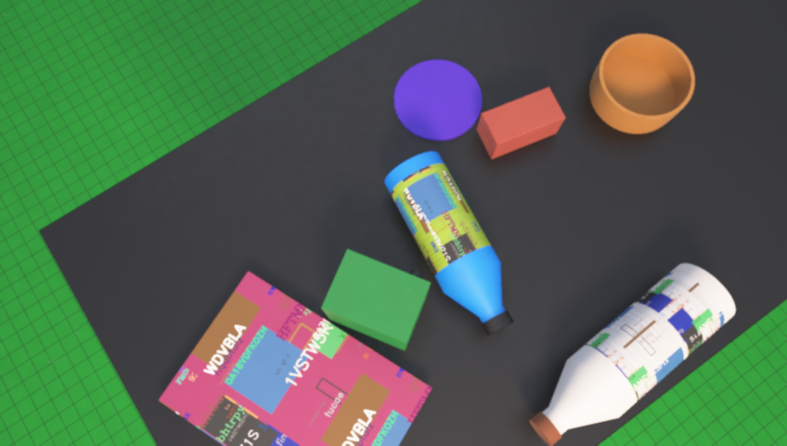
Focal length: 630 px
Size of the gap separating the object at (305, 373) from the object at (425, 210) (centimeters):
8
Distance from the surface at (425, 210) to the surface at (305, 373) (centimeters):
20
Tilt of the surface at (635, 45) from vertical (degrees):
1
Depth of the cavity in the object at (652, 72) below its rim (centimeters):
4
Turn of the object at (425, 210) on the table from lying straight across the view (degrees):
63
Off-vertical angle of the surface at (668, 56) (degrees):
1
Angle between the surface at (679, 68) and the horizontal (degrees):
89
